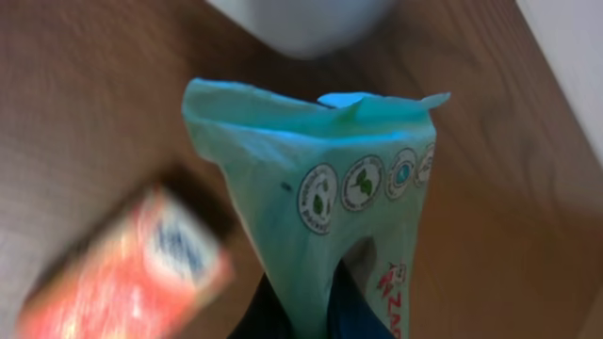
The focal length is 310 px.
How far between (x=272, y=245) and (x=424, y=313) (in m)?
0.308

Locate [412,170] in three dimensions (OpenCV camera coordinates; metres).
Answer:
(0.034, 0.001, 0.090)

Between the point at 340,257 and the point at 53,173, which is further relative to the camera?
the point at 53,173

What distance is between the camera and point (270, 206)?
2.52 inches

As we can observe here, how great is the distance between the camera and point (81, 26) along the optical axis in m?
0.130

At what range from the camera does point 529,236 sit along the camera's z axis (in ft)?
1.263

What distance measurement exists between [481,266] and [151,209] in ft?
1.171

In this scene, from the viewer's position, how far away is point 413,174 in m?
0.091

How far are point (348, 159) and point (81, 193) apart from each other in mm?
137

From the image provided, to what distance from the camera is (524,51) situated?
288mm

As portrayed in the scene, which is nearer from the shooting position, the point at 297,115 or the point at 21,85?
the point at 297,115

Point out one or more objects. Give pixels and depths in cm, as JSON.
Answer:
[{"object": "teal packet", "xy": [320, 197], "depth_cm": 6.7}]

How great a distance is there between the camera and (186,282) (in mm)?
145

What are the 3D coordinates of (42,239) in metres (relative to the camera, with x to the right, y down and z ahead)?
(-0.119, 0.033, 0.141)

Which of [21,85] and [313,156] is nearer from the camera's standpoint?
[313,156]

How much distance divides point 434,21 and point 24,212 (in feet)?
0.901

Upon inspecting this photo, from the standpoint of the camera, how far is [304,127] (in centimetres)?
7.2

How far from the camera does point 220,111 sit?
0.067 m
